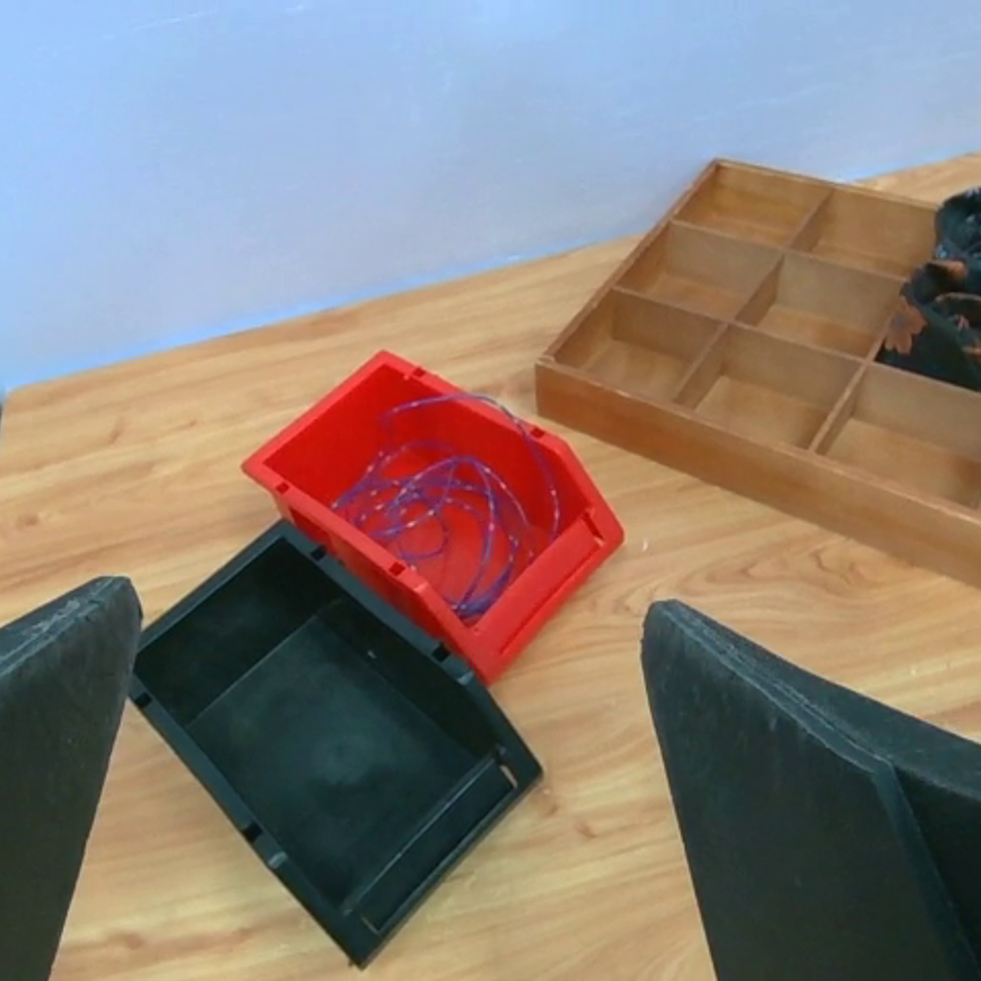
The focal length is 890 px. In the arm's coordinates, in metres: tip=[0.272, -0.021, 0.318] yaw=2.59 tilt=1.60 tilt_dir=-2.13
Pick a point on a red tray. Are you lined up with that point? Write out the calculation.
Red tray: at (313, 460)
Where the gripper would land if lowered vertically: below the image
Gap right in the image ≈ -0.101 m
Gap up in the image ≈ 0.288 m
Image right, in the arm's axes = (cos(yaw), sin(yaw)) = (cos(2.59), sin(2.59)) = (-0.852, 0.524)
Image up, in the arm's axes = (-sin(yaw), cos(yaw)) = (-0.524, -0.852)
Move = gap right × image right + gap up × image up = -0.101 × (-0.852, 0.524) + 0.288 × (-0.524, -0.852) = (-0.065, -0.298) m
Goal = tip + move = (0.272, -0.021) + (-0.065, -0.298) = (0.207, -0.319) m
Length of the move = √((-0.065)² + (-0.298)²) = 0.305 m
Lined up (within 0.02 m)? 0.305 ≥ 0.02, so no
